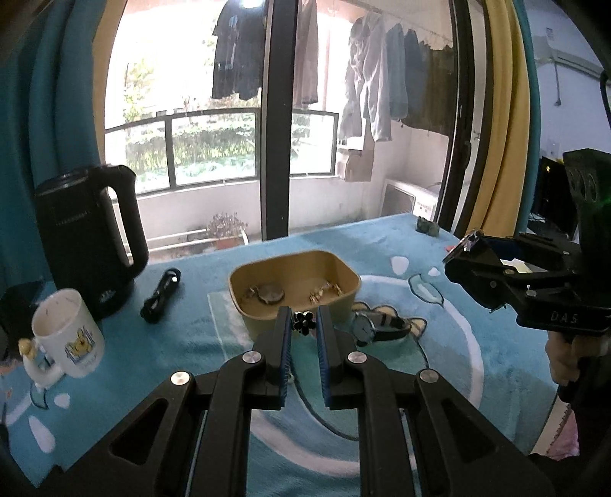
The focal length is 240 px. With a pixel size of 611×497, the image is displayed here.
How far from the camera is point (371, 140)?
197.4 cm

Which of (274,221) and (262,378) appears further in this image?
(274,221)

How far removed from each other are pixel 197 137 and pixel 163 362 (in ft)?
5.755

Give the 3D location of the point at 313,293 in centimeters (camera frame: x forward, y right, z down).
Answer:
(33.7, 1.6, 6.2)

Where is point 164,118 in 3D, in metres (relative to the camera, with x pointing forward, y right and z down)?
(1.329, -1.032, -0.985)

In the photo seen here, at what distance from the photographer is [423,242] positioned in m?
0.491

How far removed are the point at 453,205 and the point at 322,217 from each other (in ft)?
4.632

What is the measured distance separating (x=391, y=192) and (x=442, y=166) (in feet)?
1.913

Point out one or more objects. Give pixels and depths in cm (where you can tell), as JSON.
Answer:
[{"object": "tan tray", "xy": [353, 277], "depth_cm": 31.1}, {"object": "kettle", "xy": [90, 237]}, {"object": "blue table", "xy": [153, 367], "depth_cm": 21.0}, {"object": "small black flower ring", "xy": [303, 320]}, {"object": "pocket watch", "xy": [271, 293], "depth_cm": 32.7}]

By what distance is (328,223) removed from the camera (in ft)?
7.490

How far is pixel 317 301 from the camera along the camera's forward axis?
1.045 ft

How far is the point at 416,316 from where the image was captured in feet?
0.992

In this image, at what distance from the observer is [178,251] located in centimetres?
168.4

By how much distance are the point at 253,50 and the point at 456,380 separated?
52.93 inches

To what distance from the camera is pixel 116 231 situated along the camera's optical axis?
0.864ft

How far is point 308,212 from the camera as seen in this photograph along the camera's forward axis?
214.8 cm

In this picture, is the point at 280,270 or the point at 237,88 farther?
the point at 237,88

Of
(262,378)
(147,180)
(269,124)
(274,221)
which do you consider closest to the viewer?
(262,378)
